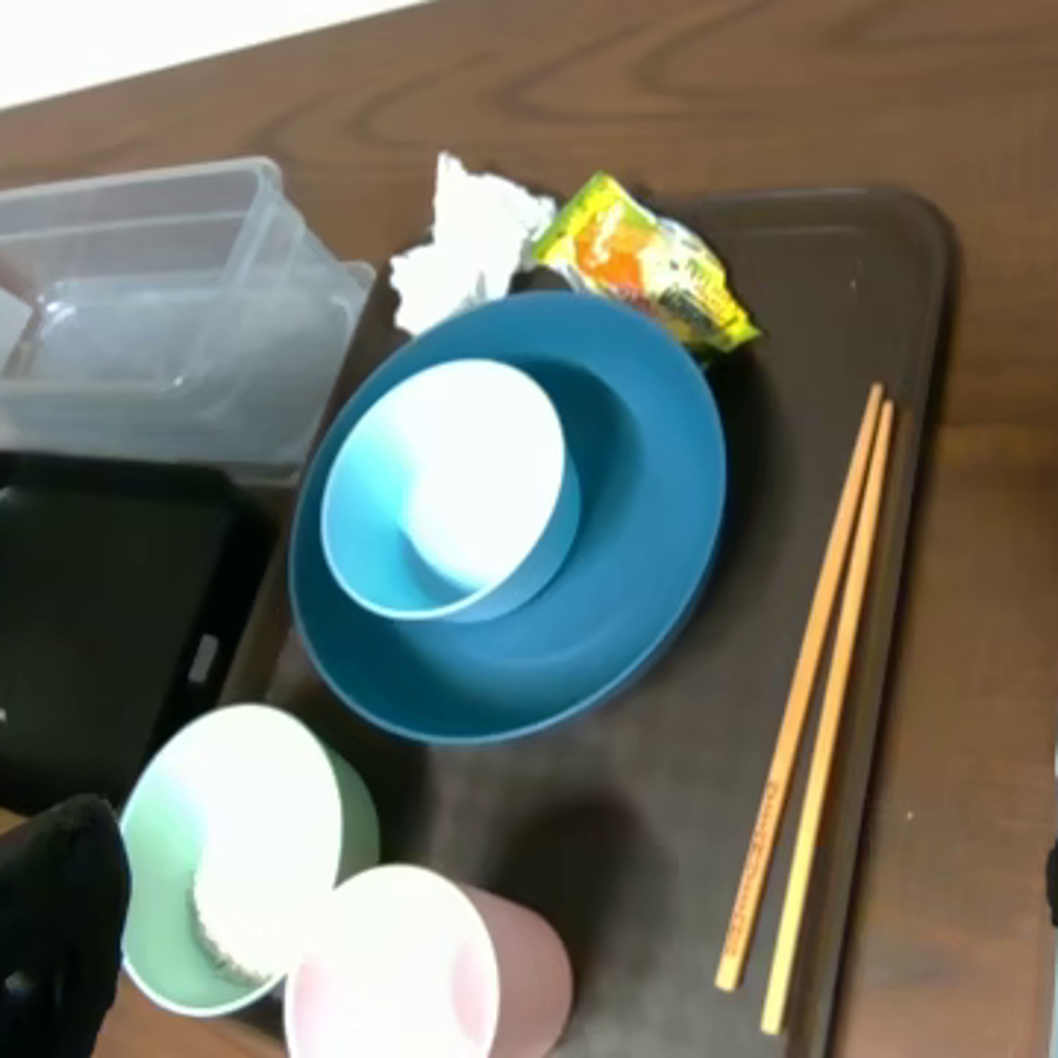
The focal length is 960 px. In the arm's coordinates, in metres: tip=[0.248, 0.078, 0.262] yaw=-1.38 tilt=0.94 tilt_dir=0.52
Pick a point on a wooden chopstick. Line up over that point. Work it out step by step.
Wooden chopstick: at (745, 912)
Where the gripper would land: (905, 949)
Gap right in the picture ≈ -0.053 m
Gap up in the picture ≈ 0.012 m
Picture right, in the arm's axes = (cos(yaw), sin(yaw)) = (cos(-1.38), sin(-1.38)) = (0.190, -0.982)
Picture up, in the arm's axes = (-sin(yaw), cos(yaw)) = (0.982, 0.190)
Move = gap right × picture right + gap up × picture up = -0.053 × (0.190, -0.982) + 0.012 × (0.982, 0.190) = (0.002, 0.054) m
Goal = tip + move = (0.248, 0.078) + (0.002, 0.054) = (0.250, 0.132) m
Distance to move = √(0.002² + 0.054²) = 0.054 m
Lined up before moving (within 0.02 m)? 0.054 ≥ 0.02, so no
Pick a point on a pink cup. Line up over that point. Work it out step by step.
Pink cup: at (430, 974)
Where the gripper would land: (905, 949)
Gap right in the picture ≈ -0.136 m
Gap up in the picture ≈ -0.008 m
Picture right, in the arm's axes = (cos(yaw), sin(yaw)) = (cos(-1.38), sin(-1.38)) = (0.190, -0.982)
Picture up, in the arm's axes = (-sin(yaw), cos(yaw)) = (0.982, 0.190)
Move = gap right × picture right + gap up × picture up = -0.136 × (0.190, -0.982) + (-0.008) × (0.982, 0.190) = (-0.034, 0.132) m
Goal = tip + move = (0.248, 0.078) + (-0.034, 0.132) = (0.214, 0.210) m
Distance to move = √((-0.034)² + 0.132²) = 0.136 m
Lined up before moving (within 0.02 m)? 0.136 ≥ 0.02, so no
